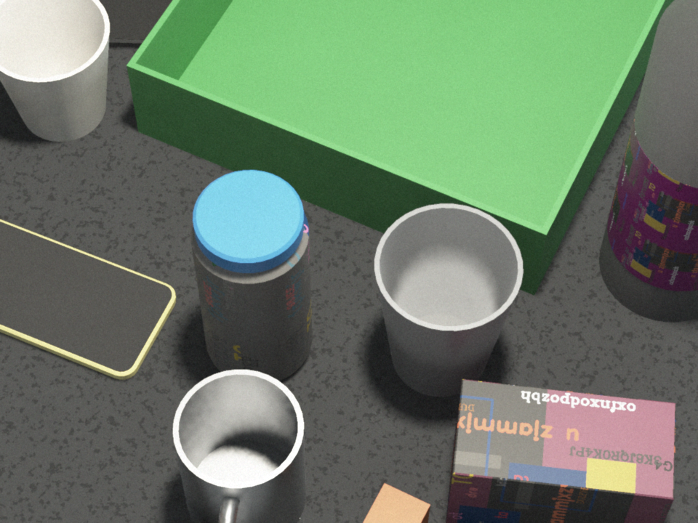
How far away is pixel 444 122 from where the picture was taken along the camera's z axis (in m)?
1.154

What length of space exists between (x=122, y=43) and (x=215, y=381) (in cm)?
33.8

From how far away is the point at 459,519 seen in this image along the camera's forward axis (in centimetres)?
99.2

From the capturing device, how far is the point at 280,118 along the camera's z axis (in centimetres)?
115.5

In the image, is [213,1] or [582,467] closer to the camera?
[582,467]

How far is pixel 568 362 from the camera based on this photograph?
105.9cm

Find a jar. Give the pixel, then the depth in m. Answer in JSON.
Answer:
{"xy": [253, 273], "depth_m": 0.934}

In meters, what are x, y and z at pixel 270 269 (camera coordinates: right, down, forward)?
(-0.044, 0.005, 0.935)

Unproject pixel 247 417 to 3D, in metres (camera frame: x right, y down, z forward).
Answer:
(-0.061, 0.094, 0.997)

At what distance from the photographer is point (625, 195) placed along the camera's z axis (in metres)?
1.005

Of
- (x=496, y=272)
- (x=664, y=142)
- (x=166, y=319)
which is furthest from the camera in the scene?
(x=166, y=319)

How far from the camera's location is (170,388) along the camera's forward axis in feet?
3.438

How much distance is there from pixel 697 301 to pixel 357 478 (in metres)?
0.247

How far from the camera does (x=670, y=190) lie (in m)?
0.956

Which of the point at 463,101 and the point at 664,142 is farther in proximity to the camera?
the point at 463,101

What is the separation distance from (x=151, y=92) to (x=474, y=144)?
226 mm

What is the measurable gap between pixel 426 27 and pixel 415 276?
0.802ft

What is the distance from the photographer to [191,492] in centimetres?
95.0
